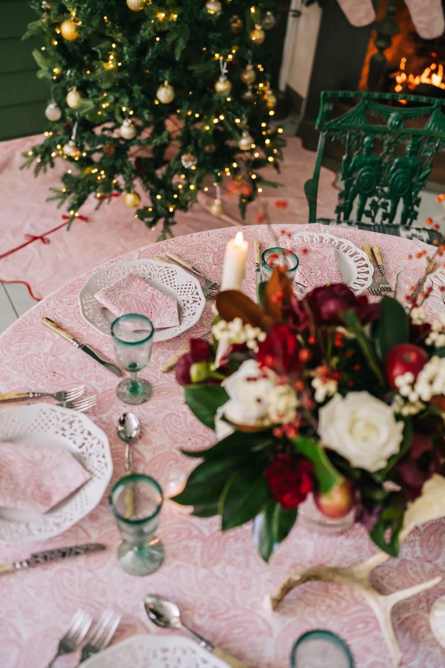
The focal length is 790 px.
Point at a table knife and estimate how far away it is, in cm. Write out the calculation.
Position in the image: (82, 347)
Endpoints: (42, 318), (121, 374)
Span in the image = √((121 − 42)² + (374 − 318)²) = 97 px
Real span ≈ 18.4 cm
Distance = focal length × real span / span in the image = 790 × 18.4 / 97 = 149.9 cm
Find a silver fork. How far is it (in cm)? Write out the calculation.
Position in the image: (207, 281)
Endpoints: (167, 250), (218, 290)
Span in the image = √((218 − 167)² + (290 − 250)²) = 65 px
Real span ≈ 13.6 cm
Distance = focal length × real span / span in the image = 790 × 13.6 / 65 = 165.3 cm
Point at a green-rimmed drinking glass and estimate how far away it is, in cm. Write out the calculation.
Position in the image: (137, 523)
Endpoints: (133, 474), (142, 574)
Span in the image = √((142 − 133)² + (574 − 474)²) = 100 px
Real span ≈ 15.1 cm
Distance = focal length × real span / span in the image = 790 × 15.1 / 100 = 119.3 cm
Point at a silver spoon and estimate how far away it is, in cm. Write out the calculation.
Position in the image: (170, 617)
Endpoints: (144, 598), (212, 649)
Span in the image = √((212 − 144)² + (649 − 598)²) = 85 px
Real span ≈ 12.7 cm
Distance = focal length × real span / span in the image = 790 × 12.7 / 85 = 118.0 cm
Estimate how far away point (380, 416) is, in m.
1.01
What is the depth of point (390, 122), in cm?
210.2
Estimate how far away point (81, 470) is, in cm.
128.9
